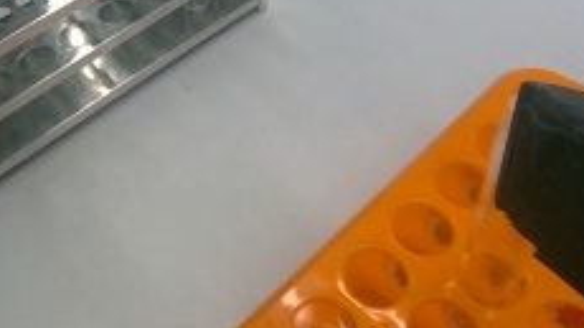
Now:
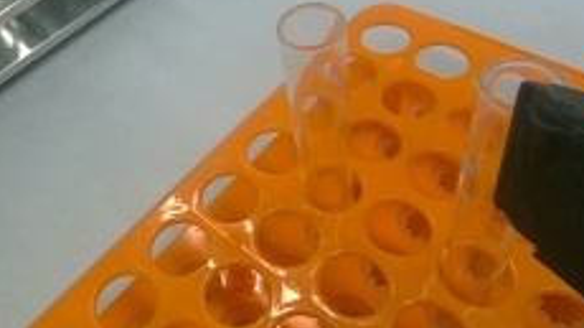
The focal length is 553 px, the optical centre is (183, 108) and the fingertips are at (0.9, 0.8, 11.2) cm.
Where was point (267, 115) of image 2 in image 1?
[412, 185]
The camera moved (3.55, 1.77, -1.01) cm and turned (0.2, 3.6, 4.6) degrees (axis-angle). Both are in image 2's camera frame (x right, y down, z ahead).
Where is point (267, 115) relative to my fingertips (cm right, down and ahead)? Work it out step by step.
Match in image 1: (412, 185)
Lens distortion: small
Without the rotation = (412, 185) rotated by (-0.2, -3.6, -4.6) degrees = (378, 168)
Disparity in x = 378 - 267 = 111 px
Pixels from centre = 378 - 183 = 195 px
Depth = (focal length × move right - pixels from centre × move ahead) / disparity = (553 × 3.55 - 195 × (-1.01)) / 111 = (1963.15 - (-196.95)) / 111 = 2160.1 / 111 = 19.5 cm
Right of the camera = (x - centre x) × depth / focal length = (267 - 183) × 19.5 / 553 = 3.0 cm
Down from the camera = (y - centre y) × depth / focal length = (115 - 108) × 19.5 / 553 = 0.2 cm
From the fingertips = (right, down, depth) - fingertips = (3.0, 0.2, 19.5) - (0.9, 0.8, 11.2) = (2.1, -0.6, 8.3) cm
Is that point where the fingertips would close? no
